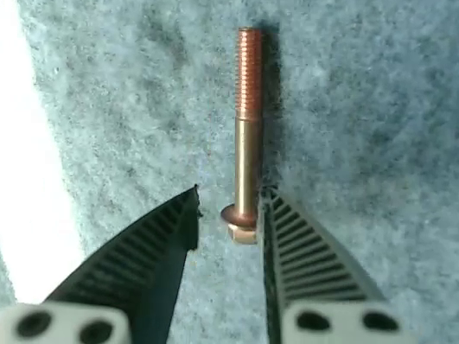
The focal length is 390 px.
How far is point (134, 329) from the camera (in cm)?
7.3
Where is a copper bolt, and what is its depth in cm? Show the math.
Pixel: (246, 128)
Edges: (237, 240), (255, 28)
Span in pixels = √((255 - 237)² + (240 - 28)²) = 213 px
True span ≈ 7.4 cm
Depth = focal length · true span / span in pixels = 390 · 7.4 / 213 = 13.5 cm
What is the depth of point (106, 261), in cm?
9.0
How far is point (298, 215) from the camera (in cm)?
11.4
